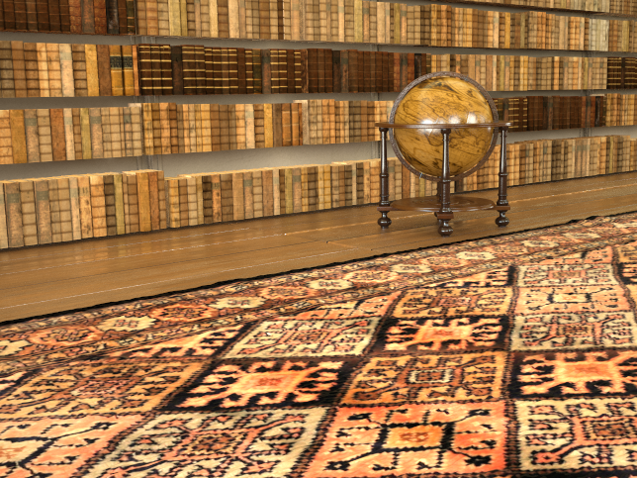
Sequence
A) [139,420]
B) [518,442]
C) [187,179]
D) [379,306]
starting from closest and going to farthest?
[518,442] → [139,420] → [379,306] → [187,179]

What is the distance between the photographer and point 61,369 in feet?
13.3

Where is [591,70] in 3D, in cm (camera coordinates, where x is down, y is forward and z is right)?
(-251, 1300, 408)

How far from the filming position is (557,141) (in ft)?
39.1

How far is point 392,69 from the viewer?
1043 cm

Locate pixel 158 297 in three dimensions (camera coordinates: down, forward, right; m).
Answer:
(0.36, 5.49, -0.99)

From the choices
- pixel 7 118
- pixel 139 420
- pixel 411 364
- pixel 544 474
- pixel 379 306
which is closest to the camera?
pixel 544 474

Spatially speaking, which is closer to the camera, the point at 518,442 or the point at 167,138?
the point at 518,442

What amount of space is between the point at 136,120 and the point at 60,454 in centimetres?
570

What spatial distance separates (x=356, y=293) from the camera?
546 cm

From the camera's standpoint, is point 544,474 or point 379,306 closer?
point 544,474

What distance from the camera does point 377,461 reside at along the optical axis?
2958mm

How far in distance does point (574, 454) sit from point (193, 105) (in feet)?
21.4

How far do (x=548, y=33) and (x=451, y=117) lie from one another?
5.36 meters

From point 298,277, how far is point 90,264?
1776mm

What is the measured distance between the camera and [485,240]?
7252 mm

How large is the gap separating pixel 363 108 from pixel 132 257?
413cm

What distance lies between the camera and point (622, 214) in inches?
343

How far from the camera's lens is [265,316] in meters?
4.96

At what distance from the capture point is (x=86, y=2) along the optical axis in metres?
7.98

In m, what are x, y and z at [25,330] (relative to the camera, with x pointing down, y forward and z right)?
(0.49, 4.78, -1.58)

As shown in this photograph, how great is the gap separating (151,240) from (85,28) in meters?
2.03
